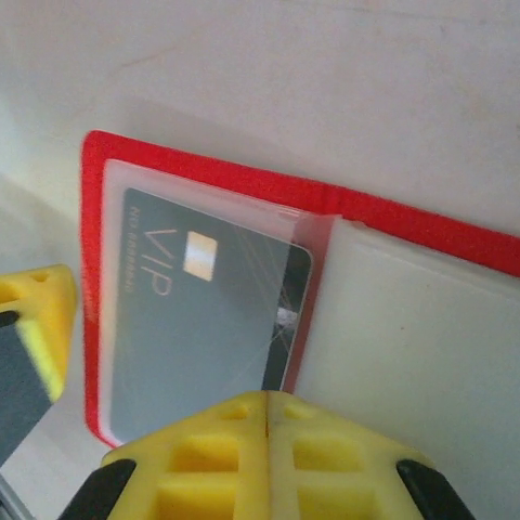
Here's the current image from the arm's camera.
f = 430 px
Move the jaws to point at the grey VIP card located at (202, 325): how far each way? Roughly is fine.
left 17mm, up 5mm
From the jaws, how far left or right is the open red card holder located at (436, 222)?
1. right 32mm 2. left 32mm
1. right 32mm
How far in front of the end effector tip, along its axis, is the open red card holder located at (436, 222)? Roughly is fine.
6mm
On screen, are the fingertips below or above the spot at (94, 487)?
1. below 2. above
2. above
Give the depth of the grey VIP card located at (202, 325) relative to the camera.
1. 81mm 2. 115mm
2. 115mm
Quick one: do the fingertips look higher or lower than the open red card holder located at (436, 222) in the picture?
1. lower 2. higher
1. lower
